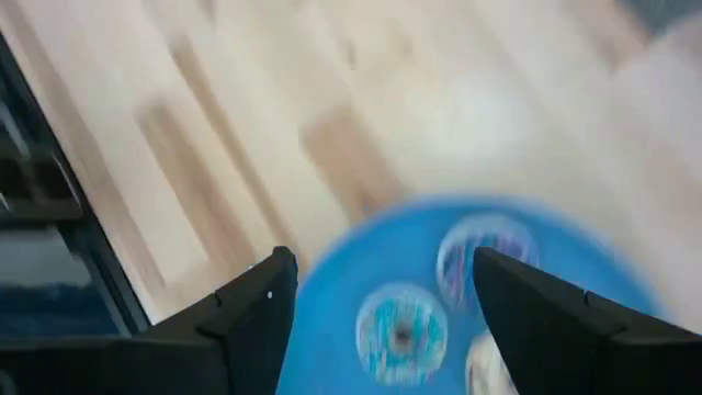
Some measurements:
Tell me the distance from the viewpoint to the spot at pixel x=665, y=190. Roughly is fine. roughly 20 centimetres
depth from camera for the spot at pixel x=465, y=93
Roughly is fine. roughly 21 centimetres
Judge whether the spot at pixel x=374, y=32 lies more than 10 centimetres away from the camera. yes
